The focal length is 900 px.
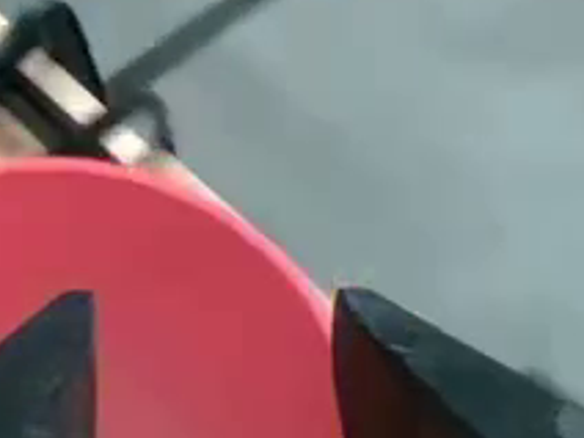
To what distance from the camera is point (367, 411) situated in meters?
0.098

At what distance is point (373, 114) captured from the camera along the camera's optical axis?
150.5 cm

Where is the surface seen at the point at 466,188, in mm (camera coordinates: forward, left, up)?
(1423, -257, 47)

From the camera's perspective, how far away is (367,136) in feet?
4.865

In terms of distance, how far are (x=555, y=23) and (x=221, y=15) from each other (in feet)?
1.868

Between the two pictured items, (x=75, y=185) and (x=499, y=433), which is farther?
(x=75, y=185)

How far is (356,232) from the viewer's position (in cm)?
139.4

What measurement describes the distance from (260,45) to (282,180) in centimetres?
29.3

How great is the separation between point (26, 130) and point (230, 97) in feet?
3.445

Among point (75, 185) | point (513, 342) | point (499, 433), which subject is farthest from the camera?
point (513, 342)

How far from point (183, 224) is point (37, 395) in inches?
5.32

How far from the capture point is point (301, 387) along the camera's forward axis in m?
0.203

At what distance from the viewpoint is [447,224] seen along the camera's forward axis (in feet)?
4.572

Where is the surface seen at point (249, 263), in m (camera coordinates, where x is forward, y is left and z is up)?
(0.204, 0.010, -0.010)

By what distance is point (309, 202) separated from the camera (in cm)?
142.9

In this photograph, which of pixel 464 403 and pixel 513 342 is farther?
pixel 513 342

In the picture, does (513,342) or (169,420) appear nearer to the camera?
(169,420)

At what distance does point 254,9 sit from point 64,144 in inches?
47.51

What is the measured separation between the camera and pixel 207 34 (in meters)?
1.623

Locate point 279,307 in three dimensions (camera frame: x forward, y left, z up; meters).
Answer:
(0.203, 0.004, -0.020)

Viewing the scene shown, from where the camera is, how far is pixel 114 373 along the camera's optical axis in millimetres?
231

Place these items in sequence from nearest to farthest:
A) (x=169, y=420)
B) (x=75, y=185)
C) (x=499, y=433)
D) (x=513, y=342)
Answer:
(x=499, y=433) < (x=75, y=185) < (x=169, y=420) < (x=513, y=342)

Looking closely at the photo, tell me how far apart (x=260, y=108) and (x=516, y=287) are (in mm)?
502
